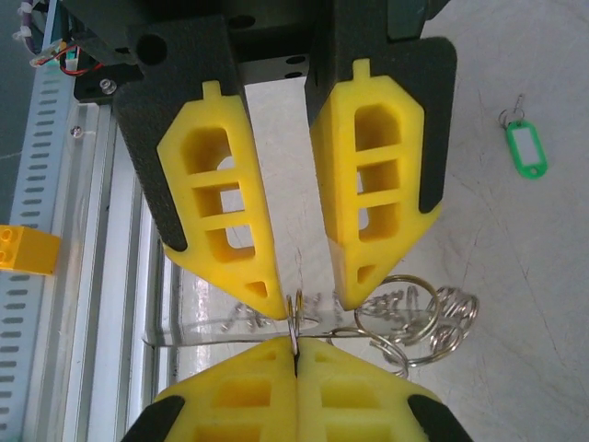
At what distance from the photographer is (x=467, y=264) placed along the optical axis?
0.860 feet

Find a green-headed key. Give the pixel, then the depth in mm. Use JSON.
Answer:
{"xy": [525, 148], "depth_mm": 278}

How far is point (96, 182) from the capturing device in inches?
12.21

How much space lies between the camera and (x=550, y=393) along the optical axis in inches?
9.28

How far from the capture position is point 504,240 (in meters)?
0.264

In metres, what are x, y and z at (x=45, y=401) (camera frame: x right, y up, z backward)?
(-0.182, -0.134, -0.267)

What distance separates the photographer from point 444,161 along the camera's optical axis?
0.279 feet

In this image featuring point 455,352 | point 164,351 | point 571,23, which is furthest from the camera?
point 571,23

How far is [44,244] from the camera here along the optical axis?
0.277 m

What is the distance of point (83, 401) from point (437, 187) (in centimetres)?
29.5

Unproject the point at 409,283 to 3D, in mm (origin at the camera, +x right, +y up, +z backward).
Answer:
(87, -44, -263)

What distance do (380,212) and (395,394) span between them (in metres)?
0.046

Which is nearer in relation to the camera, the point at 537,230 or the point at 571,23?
the point at 537,230

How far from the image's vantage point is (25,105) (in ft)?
1.106

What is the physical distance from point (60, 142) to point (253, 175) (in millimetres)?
319

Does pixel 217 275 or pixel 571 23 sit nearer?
pixel 217 275

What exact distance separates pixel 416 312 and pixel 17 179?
352mm

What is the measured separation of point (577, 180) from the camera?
0.270m
